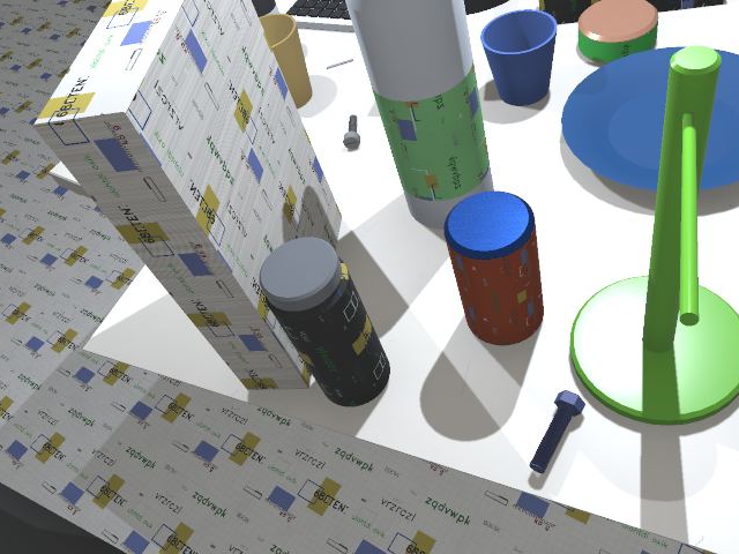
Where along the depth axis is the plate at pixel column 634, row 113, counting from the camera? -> 68.1 cm
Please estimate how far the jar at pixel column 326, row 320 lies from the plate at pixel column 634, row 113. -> 41.9 cm
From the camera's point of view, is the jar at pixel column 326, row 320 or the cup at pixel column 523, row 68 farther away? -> the cup
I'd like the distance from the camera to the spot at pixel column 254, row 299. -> 49.0 cm
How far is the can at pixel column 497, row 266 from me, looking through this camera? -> 47.4 cm
